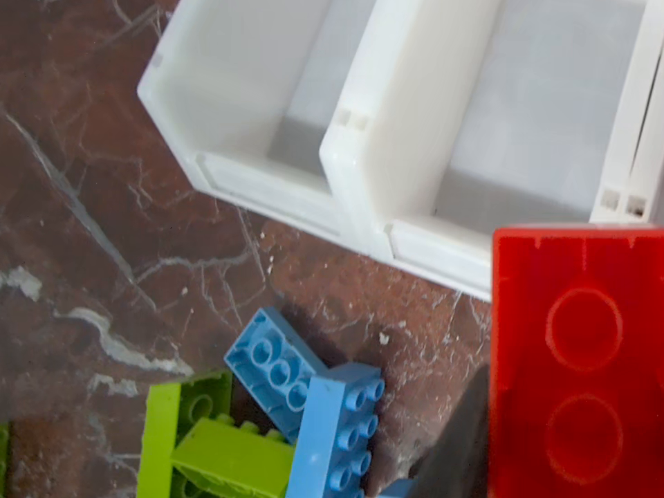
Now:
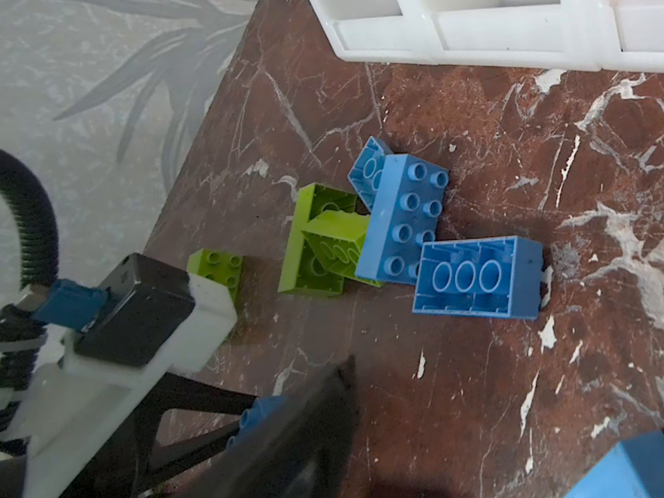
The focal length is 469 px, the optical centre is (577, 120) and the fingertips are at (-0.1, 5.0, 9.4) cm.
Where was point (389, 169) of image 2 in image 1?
[319, 394]
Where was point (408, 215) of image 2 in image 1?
[348, 454]
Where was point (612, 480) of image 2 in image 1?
out of view
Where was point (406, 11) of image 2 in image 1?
[346, 209]
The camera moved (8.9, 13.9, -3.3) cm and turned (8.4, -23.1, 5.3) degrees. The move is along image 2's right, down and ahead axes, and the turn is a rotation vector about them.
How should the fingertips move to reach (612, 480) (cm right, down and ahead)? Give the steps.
Same point in image 1: out of view, so can't triangulate
Depth ~ 14.5 cm
Right of the camera ~ 1.1 cm
Down from the camera ~ 10.4 cm
From the fingertips = (right, down, depth) - fingertips = (1.1, 10.4, 14.5) - (-0.1, 5.0, 9.4) = (1.2, 5.4, 5.1) cm
Between the fingers? no
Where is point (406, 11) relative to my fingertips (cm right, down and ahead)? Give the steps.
Same point in image 1: (346, 209)
Lens distortion: small
Corrected for the turn = (346, 209) rotated by (-8.4, 23.1, -5.3) degrees = (558, 282)
Parallax in y = 282 - 11 = 271 px
Pixels from centre = 282 - 120 = 162 px
Depth = (focal length * move down - pixels from centre * move ahead) / parallax = (469 * 13.9 - 162 * (-3.3)) / 271 = (6519.1 - (-534.6)) / 271 = 7053.7 / 271 = 26.0 cm
Right of the camera ~ -9.5 cm
Down from the camera ~ -5.7 cm
From the fingertips = (right, down, depth) - fingertips = (-9.5, -5.7, 26.0) - (-0.1, 5.0, 9.4) = (-9.4, -10.7, 16.6) cm
Between the fingers? no
